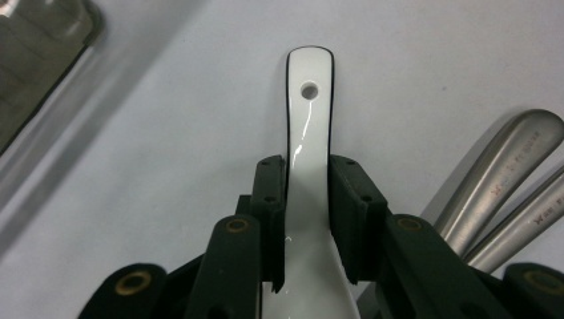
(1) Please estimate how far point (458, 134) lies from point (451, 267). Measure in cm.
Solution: 7.5 cm
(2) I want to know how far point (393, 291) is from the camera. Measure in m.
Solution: 0.065 m
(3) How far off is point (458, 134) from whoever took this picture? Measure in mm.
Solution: 112 mm
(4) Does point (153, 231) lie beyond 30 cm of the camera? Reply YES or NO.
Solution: NO
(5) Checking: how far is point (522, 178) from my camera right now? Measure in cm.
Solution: 10.7 cm
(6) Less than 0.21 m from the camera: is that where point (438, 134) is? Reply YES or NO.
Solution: YES
